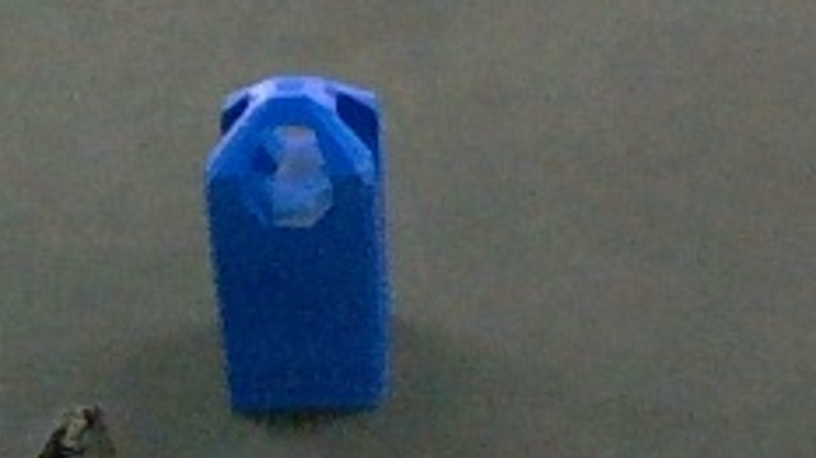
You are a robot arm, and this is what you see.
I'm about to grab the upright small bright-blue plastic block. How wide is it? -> 4.6 cm.
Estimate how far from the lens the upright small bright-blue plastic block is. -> 37.2 cm.
